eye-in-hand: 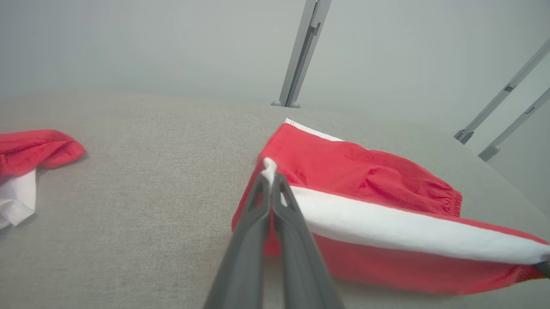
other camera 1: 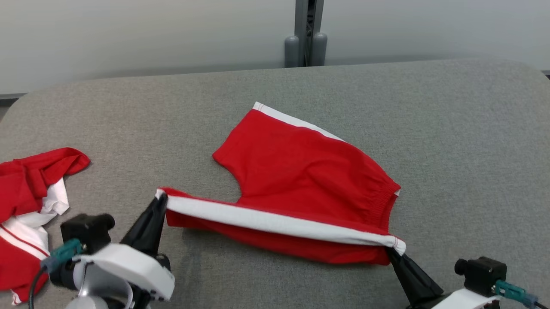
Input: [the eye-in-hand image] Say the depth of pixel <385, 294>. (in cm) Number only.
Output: 22.5
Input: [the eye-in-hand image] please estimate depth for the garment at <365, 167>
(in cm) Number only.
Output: 32.3
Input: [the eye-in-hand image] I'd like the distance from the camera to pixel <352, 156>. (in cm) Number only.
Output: 34.6
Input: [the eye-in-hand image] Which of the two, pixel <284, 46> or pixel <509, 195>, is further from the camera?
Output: pixel <284, 46>
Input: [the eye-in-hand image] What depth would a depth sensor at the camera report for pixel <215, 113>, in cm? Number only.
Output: 38.7
